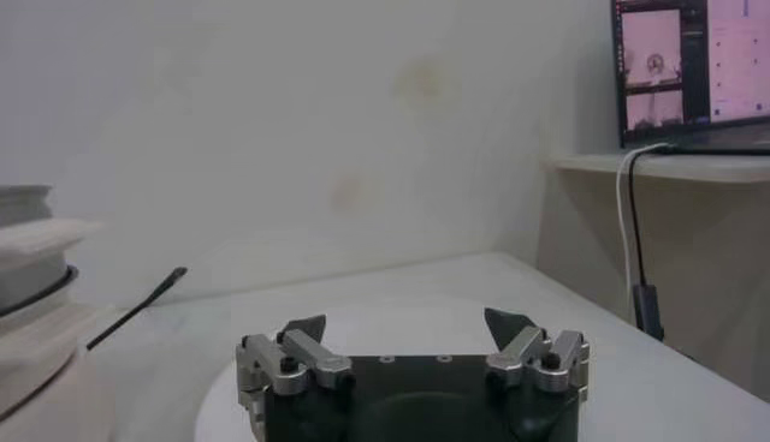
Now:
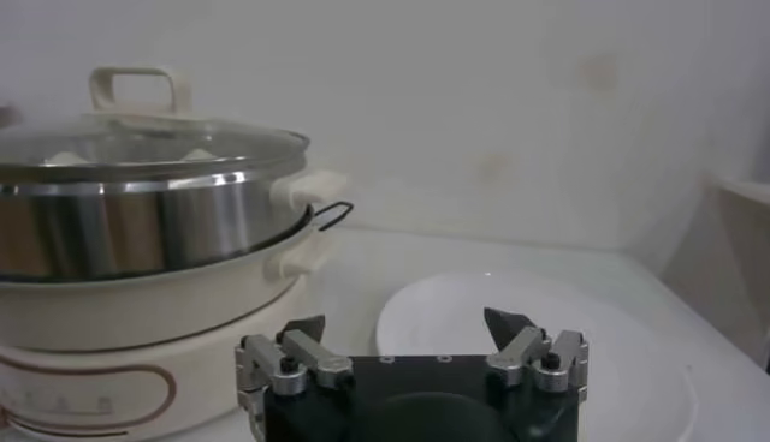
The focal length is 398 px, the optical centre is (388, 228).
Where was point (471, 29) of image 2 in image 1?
[283, 57]
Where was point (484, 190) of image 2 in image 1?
[342, 219]
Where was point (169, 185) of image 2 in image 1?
out of view
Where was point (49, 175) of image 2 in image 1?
out of view
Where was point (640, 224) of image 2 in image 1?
[501, 218]
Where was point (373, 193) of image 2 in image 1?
[220, 251]
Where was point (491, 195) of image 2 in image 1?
[351, 223]
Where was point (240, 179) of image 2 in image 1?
out of view
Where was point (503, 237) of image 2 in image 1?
[375, 264]
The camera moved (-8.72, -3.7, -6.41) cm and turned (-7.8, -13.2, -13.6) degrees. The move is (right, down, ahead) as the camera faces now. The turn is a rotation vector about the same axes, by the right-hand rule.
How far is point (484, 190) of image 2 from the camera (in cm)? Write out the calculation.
Same point in image 1: (342, 219)
Lens distortion: small
With the camera's turn undone = (342, 219) rotated by (7.8, 13.2, 13.6) degrees = (443, 165)
Disparity in x = 443 − 484 = -41 px
Pixels from centre = 443 − 388 = 55 px
Depth = (focal length × move right − pixels from centre × move ahead) / disparity = (398 × (-8.72) − 55 × (-6.41)) / (-41) = (-3470.56 − (-352.55)) / (-41) = -3118.01 / (-41) = 76.0 cm
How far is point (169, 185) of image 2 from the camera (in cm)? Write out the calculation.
Same point in image 1: out of view, so can't triangulate
Depth ≈ 25.1 cm
